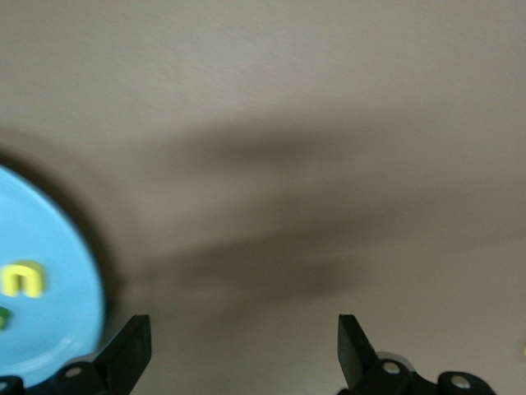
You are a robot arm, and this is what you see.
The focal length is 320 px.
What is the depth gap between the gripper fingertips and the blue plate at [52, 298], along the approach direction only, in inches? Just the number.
2.3
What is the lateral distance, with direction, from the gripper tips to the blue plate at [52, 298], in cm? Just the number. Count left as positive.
+14.1
